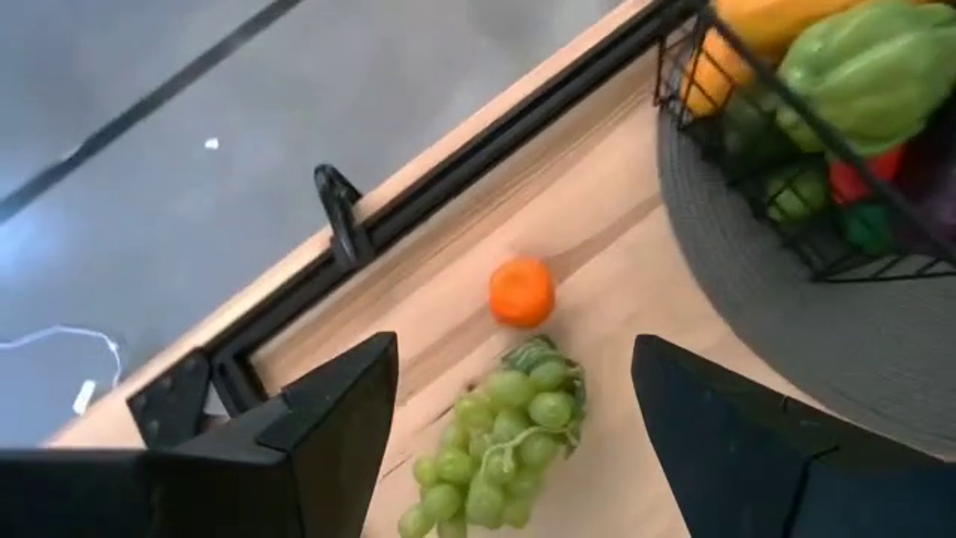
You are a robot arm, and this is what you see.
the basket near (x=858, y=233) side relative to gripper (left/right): right
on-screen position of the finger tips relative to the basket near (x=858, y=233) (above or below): below
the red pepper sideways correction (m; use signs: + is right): +0.18
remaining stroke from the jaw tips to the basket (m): 0.16
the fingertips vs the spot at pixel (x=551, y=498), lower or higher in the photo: higher
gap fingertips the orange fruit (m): 0.18
